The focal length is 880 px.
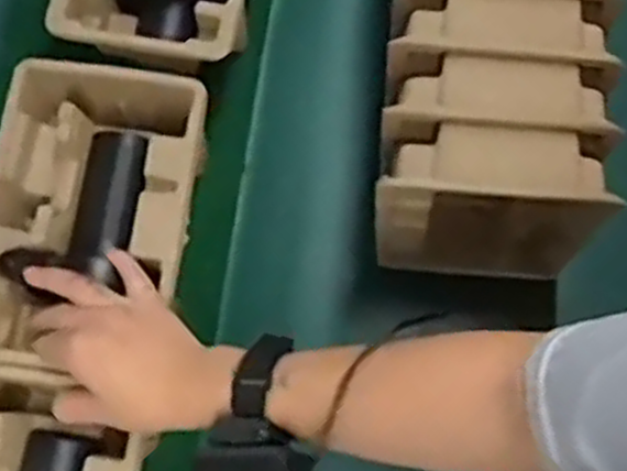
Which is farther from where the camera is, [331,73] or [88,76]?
[331,73]

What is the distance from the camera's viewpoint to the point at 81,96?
71.1 centimetres

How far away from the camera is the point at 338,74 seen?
826 millimetres

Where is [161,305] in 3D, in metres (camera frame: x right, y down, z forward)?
(-0.102, 0.046, 0.598)

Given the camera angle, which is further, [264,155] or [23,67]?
[264,155]

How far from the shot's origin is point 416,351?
0.473 metres

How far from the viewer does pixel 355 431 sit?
1.633 ft

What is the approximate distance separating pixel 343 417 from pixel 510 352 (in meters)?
0.105

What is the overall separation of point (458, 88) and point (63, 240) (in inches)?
12.77

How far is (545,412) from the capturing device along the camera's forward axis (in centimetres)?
40.4

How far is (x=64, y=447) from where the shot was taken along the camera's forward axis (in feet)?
2.079

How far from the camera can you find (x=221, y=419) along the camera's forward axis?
52.8cm

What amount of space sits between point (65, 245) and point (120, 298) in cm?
9.3

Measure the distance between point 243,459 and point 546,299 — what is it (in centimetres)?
32.8

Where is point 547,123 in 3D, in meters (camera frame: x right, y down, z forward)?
(0.140, -0.067, 0.516)

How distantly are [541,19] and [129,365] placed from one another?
1.113 ft

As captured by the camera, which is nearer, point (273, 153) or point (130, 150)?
point (130, 150)

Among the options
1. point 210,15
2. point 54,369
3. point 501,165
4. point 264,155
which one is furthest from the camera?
point 264,155

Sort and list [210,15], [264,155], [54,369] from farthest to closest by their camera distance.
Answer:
1. [264,155]
2. [210,15]
3. [54,369]

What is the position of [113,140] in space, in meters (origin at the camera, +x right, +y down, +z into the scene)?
(-0.152, -0.073, 0.678)

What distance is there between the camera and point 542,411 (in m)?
0.406

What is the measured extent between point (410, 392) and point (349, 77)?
43.2 cm

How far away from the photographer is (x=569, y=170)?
50.8 cm
